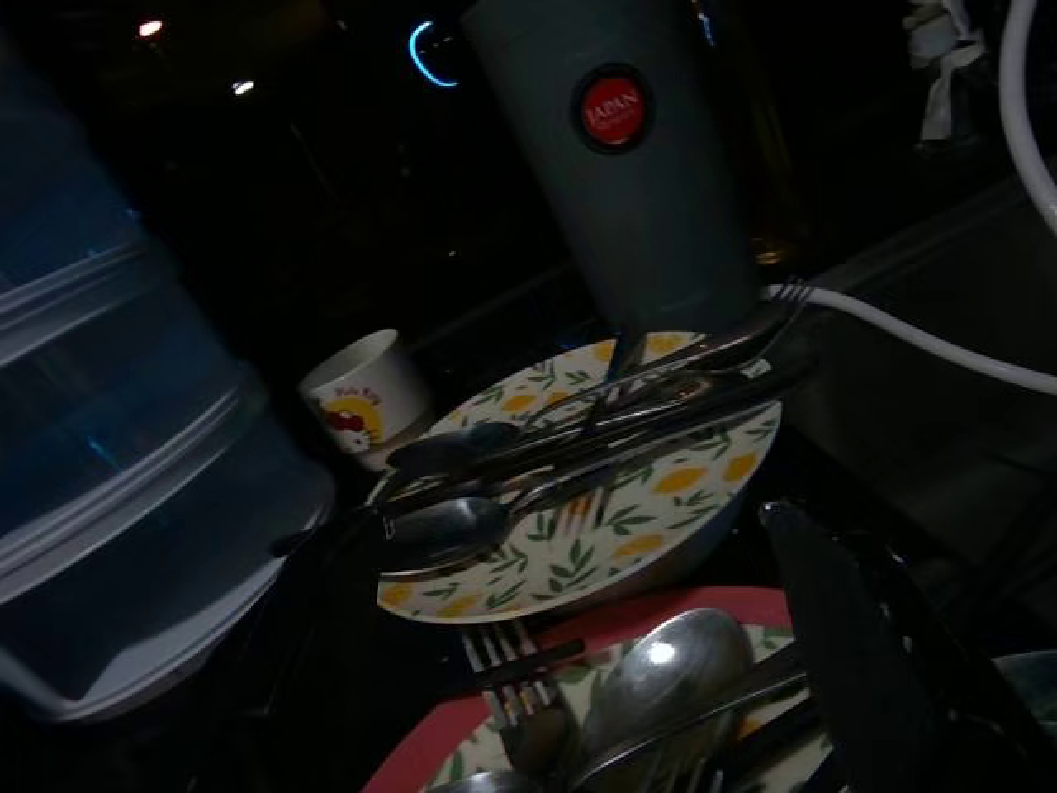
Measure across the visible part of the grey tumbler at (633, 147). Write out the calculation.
True span ≈ 10.5 cm
Edges: (546, 190), (709, 111)
Span in the image = √((709 − 546)² + (190 − 111)²) = 181 px
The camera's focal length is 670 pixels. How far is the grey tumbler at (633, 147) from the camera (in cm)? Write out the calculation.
Distance from the camera = focal length × true span ÷ span in the image = 670 × 10.5 ÷ 181 = 38.9 cm
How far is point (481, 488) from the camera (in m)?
0.270
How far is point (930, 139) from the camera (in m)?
0.472
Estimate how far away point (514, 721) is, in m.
0.212
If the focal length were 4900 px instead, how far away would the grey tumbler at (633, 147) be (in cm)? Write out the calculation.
Distance from the camera = focal length × true span ÷ span in the image = 4900 × 10.5 ÷ 181 = 284.3 cm
